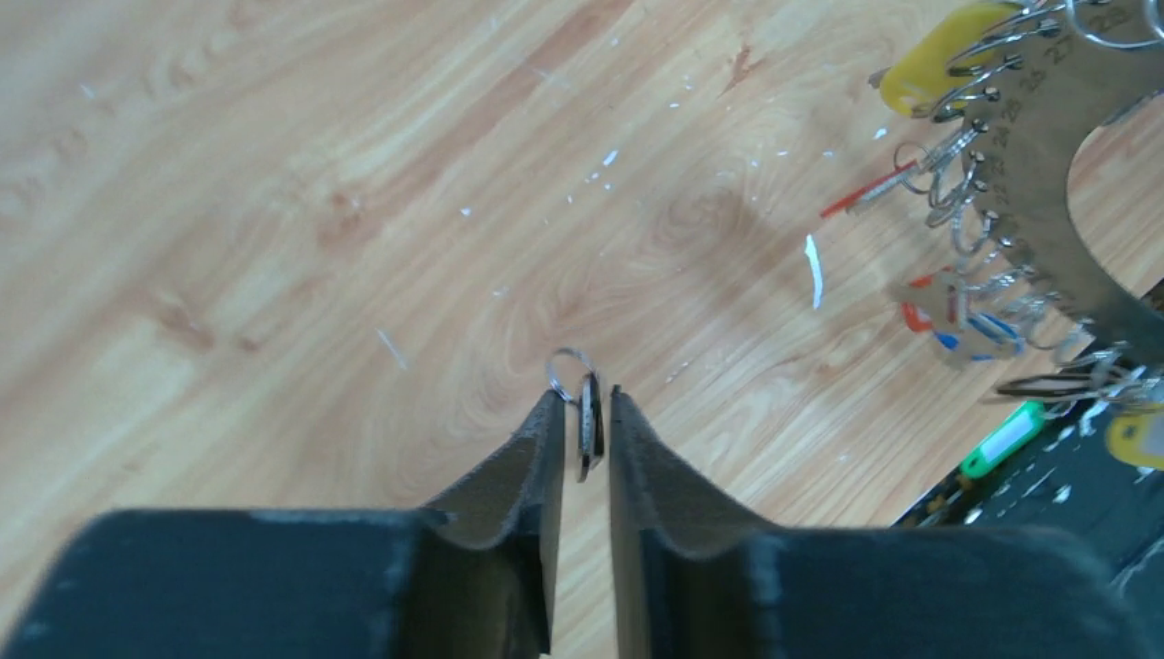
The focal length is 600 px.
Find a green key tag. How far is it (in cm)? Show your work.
Pixel: (1024, 422)
Edges: (967, 476), (1042, 407)
Span in the image = √((1042 − 967)² + (476 − 407)²) = 102 px
Physical span ≈ 4.8 cm
Distance from the camera = focal length × physical span / span in the image = 600 × 4.8 / 102 = 28.2 cm
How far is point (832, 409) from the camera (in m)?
0.269
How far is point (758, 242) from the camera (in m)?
0.271
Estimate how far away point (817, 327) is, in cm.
27.0
